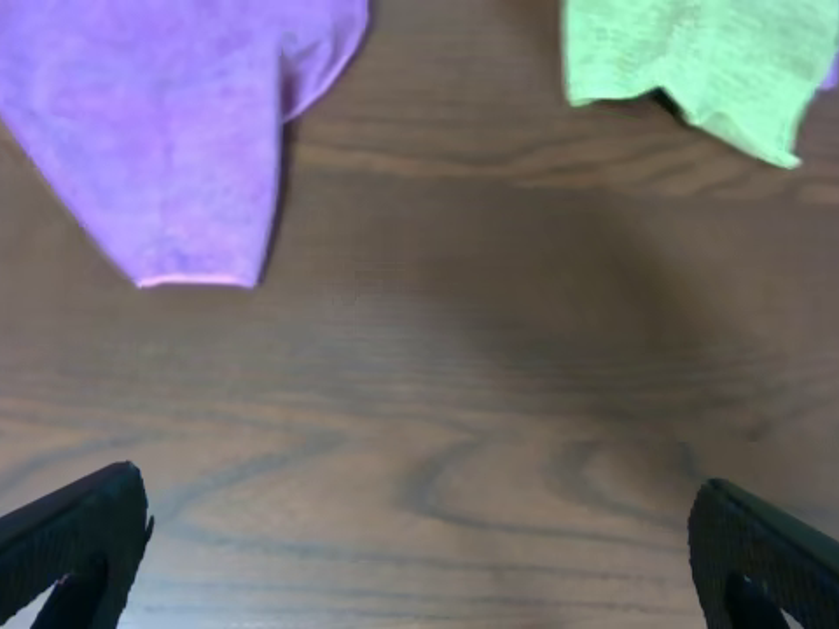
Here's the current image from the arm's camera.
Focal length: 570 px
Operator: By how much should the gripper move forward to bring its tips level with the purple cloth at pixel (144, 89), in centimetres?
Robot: 34.3 cm
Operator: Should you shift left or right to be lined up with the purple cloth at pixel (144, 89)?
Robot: left
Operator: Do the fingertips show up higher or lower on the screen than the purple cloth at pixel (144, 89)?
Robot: lower
